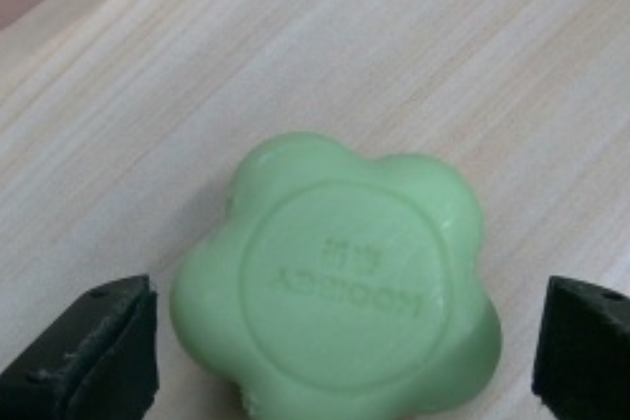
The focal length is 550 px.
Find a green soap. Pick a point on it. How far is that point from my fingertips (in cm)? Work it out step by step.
Where the fingertips would meet: at (345, 312), depth ≈ 11.4 cm
Green soap: at (337, 309), depth ≈ 9.8 cm
Ahead = object depth - fingertip depth = 9.8 - 11.4 = -1.6 cm
Right of the fingertips ≈ -0.3 cm
Down from the fingertips ≈ -0.1 cm
Total distance = sqrt(ahead^2 + right^2 + down^2) = sqrt((-1.6)^2 + (-0.3)^2 + (-0.1)^2) = 1.6 cm
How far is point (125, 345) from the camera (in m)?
0.080
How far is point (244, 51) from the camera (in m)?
0.142
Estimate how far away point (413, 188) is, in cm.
10.2
